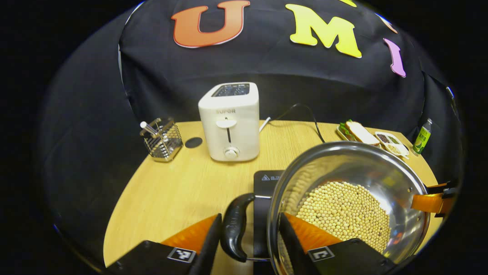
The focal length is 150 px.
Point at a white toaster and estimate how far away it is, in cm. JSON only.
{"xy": [229, 103], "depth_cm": 23.2}
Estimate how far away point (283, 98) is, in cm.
48.7
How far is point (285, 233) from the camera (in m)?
0.104
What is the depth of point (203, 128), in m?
0.272
